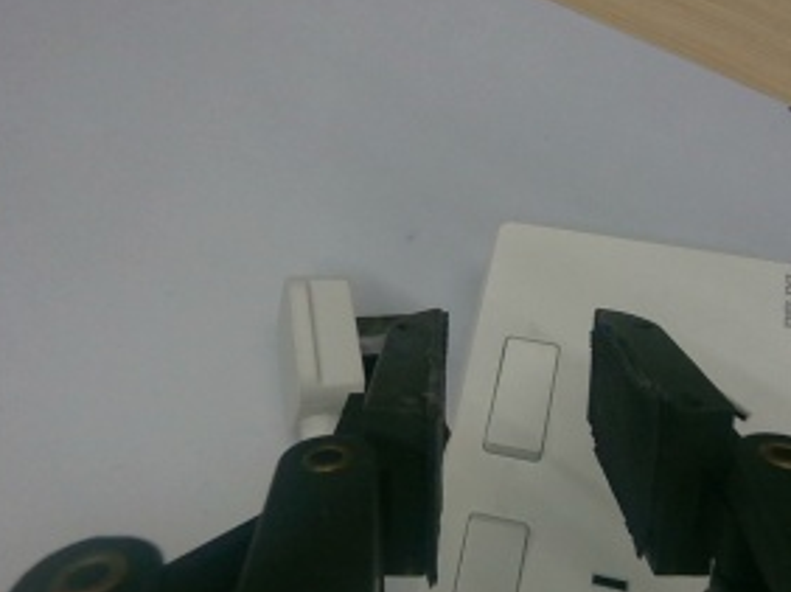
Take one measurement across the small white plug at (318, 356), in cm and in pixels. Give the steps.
Actual size ≈ 1.7 cm
Edge pixels: (289, 359), (359, 354)
Apparent size = √((359 - 289)² + (359 - 354)²) = 70 px
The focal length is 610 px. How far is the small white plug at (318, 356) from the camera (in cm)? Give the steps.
Distance from the camera = focal length × actual size / apparent size = 610 × 1.7 / 70 = 14.8 cm
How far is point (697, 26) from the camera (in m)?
0.24
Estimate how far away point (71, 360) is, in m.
0.19
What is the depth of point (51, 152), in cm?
22.2
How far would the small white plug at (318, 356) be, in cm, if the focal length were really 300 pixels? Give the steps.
Distance from the camera = focal length × actual size / apparent size = 300 × 1.7 / 70 = 7.3 cm
